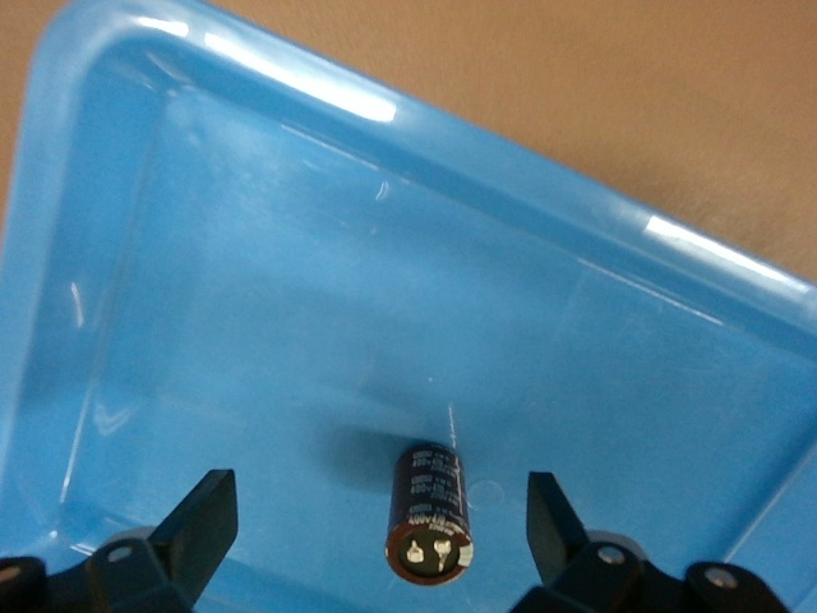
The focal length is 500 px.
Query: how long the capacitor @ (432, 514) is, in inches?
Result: About 2.1 in
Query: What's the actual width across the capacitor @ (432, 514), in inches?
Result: About 1.1 in
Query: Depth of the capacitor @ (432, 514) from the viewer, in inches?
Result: About 6.6 in
